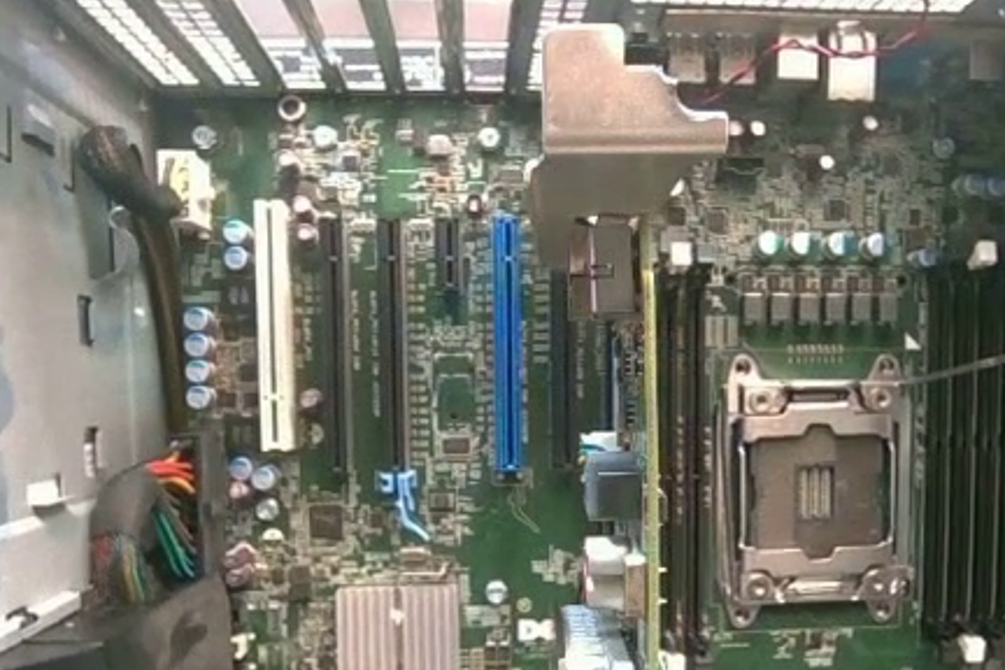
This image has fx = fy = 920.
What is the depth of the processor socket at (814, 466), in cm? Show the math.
Physical size ≈ 8.4 cm
Edges: (814, 380), (814, 601)
Size in the image = 601 − 380 = 221 px
Depth = focal length × physical size / size in the image = 920 × 8.4 / 221 = 35.0 cm
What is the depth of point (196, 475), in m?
0.306
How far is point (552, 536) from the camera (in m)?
0.341
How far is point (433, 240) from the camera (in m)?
0.328
